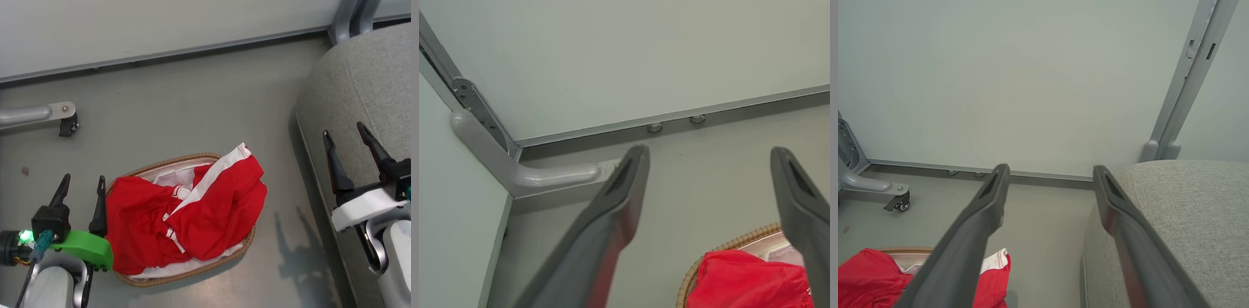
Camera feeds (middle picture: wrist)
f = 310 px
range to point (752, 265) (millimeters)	311
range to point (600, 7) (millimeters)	490
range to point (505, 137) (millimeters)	665
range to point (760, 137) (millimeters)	640
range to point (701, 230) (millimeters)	533
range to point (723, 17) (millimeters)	497
